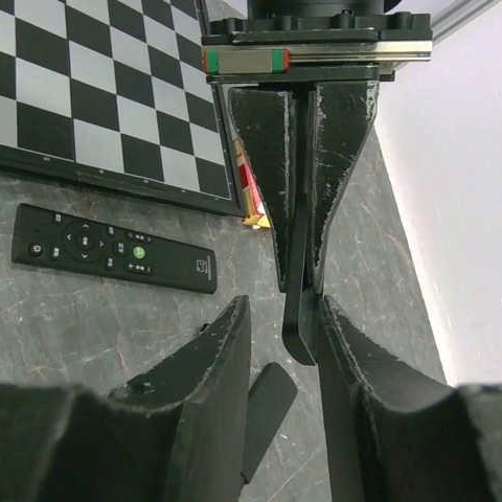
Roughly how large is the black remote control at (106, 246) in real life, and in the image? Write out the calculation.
Actual span ≈ 14.8 cm
Edges: (14, 232), (214, 264)
Apparent span = √((214 - 14)² + (264 - 232)²) = 203 px
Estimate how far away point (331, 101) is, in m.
0.156
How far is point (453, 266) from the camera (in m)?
0.700
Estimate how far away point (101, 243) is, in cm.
30.7
